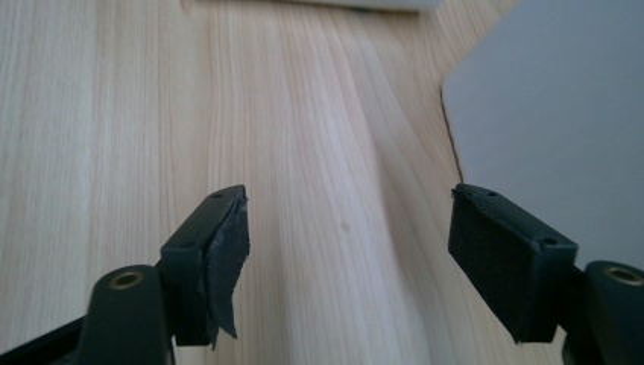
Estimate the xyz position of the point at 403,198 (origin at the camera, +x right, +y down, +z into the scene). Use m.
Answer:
(0.045, 0.009, 0.182)

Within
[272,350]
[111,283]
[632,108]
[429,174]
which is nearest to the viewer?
[111,283]

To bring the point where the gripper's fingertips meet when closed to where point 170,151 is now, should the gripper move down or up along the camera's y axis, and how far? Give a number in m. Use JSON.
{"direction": "up", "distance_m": 0.021}

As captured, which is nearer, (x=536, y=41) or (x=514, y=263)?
(x=514, y=263)

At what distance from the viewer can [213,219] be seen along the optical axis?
2.93 inches

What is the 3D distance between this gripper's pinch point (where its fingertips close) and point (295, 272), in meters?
0.058

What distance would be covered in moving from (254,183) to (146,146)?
52 millimetres

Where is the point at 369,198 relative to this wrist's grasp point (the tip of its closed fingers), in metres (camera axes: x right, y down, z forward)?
(0.017, 0.002, 0.064)

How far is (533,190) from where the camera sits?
0.467ft

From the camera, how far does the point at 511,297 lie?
2.91 inches

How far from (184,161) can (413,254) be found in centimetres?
12.4

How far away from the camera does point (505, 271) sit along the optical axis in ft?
0.248

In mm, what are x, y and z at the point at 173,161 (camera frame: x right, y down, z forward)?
(-69, -9, 154)

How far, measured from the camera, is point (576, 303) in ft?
0.214

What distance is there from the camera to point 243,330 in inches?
5.51

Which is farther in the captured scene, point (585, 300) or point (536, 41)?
point (536, 41)

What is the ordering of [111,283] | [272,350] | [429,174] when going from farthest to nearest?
1. [429,174]
2. [272,350]
3. [111,283]

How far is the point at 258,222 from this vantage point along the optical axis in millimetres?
156

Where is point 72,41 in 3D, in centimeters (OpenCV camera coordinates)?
(-12.0, -6.7, 15.8)

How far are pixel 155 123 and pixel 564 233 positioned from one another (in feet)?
0.602

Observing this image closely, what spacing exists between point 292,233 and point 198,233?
0.092m

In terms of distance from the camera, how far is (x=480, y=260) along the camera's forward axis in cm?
8.5

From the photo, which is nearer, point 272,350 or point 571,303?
point 571,303

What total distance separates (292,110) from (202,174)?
0.059m

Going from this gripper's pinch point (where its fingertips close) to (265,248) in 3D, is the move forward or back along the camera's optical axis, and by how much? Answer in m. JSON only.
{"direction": "forward", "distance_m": 0.041}

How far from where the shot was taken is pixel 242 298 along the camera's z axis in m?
0.144
